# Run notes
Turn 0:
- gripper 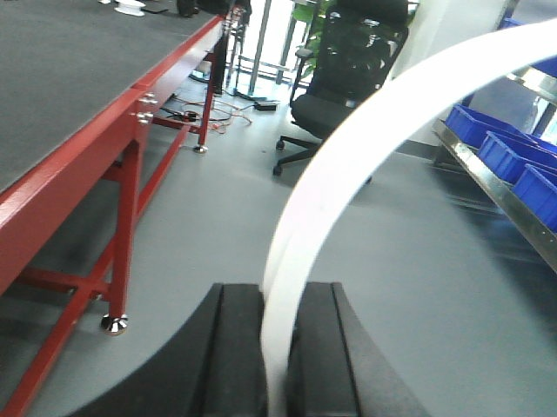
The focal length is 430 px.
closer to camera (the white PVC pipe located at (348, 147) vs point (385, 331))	white PVC pipe located at (348, 147)
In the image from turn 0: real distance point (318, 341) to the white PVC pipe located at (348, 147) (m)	0.04
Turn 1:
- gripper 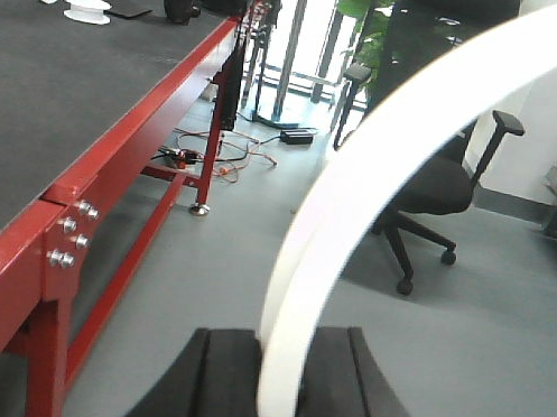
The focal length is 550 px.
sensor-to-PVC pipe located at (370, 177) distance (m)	0.09
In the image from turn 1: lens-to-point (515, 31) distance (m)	0.09
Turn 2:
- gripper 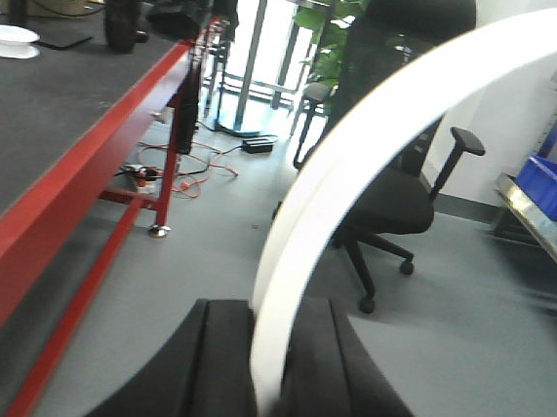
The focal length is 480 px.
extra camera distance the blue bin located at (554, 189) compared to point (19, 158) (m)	1.33
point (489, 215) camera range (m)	2.48
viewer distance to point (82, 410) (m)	1.17
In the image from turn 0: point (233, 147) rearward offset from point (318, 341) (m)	2.40
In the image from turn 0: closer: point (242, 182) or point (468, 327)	point (468, 327)
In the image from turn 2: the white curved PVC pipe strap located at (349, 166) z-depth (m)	0.09
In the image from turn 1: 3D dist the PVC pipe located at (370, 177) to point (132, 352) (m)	1.45
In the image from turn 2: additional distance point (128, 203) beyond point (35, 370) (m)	0.62
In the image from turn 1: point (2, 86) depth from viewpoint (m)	0.85
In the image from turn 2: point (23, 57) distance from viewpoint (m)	0.94
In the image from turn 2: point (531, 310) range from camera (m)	1.97
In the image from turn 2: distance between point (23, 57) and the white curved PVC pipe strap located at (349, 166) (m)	1.05
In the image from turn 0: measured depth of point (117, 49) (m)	1.17
